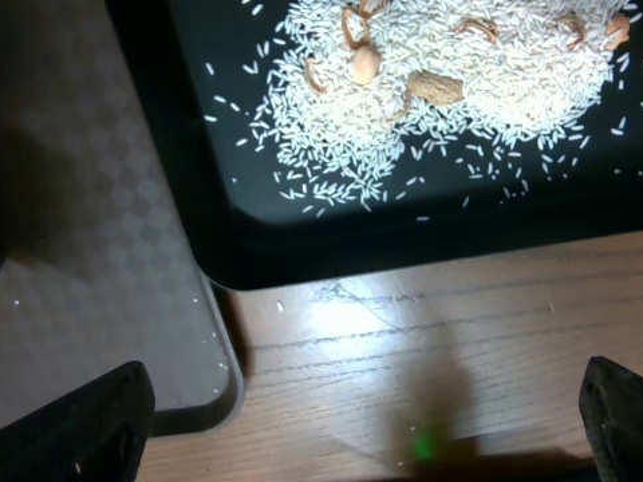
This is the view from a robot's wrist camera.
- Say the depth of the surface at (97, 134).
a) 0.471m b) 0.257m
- b) 0.257m
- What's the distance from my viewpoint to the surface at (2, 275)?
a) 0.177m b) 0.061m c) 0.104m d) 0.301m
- d) 0.301m
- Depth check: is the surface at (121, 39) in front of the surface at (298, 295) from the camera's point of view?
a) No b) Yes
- b) Yes
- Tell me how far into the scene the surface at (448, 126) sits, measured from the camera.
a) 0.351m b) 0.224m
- b) 0.224m
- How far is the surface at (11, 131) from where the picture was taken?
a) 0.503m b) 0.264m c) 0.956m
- b) 0.264m
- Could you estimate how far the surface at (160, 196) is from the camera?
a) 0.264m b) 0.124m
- a) 0.264m
